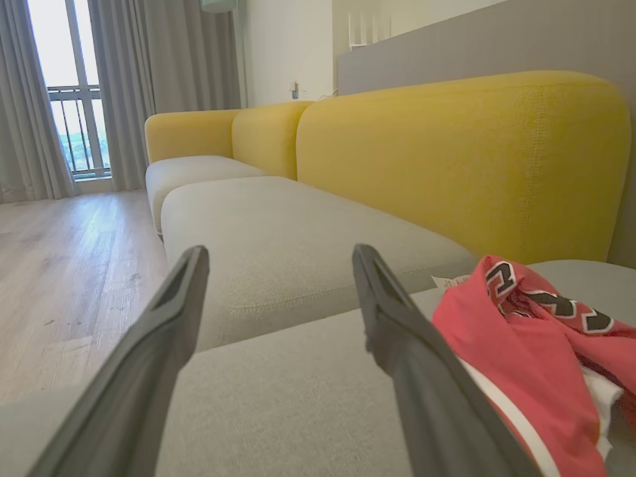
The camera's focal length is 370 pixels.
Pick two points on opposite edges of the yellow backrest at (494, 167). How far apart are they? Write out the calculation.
Actual size ~ 109.0 cm
Endpoints: (297, 167), (626, 167)
Size in the image = 626 - 297 = 329 px
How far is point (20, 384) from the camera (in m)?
0.907
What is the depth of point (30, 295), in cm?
138.4
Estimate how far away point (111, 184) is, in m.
3.376
